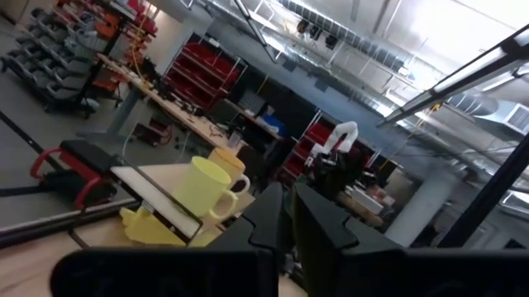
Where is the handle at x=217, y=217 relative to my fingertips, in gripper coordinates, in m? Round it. Left: 0.10 meters, down: 0.24 meters and forward: 0.34 meters
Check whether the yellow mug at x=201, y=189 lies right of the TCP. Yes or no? No
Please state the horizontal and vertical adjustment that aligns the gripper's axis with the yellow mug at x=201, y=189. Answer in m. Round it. Left: 0.13 meters and down: 0.17 meters
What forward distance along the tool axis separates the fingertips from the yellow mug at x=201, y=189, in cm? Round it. 33 centimeters
